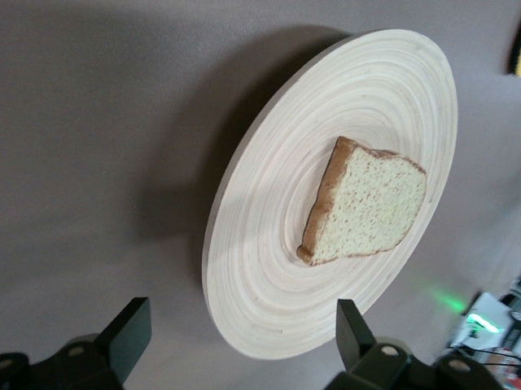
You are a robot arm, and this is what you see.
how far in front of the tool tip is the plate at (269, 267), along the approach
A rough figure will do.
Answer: 11 centimetres
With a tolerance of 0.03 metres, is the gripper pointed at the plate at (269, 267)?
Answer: Yep
